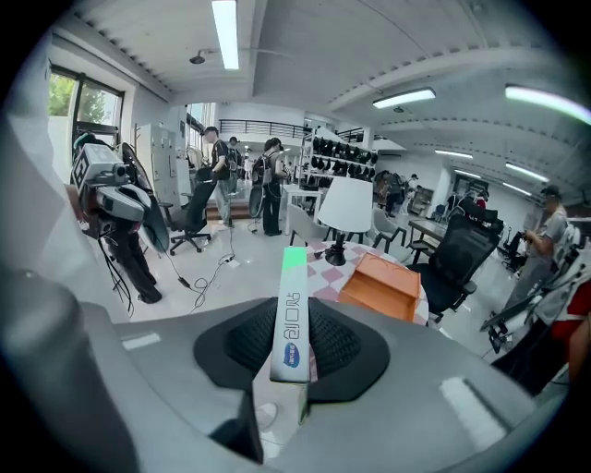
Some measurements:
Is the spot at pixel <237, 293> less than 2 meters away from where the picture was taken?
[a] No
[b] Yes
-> b
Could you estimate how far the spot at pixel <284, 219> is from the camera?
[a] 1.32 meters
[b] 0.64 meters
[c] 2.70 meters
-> c
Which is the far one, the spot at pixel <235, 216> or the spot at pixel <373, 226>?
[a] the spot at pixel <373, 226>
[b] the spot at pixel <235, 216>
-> b
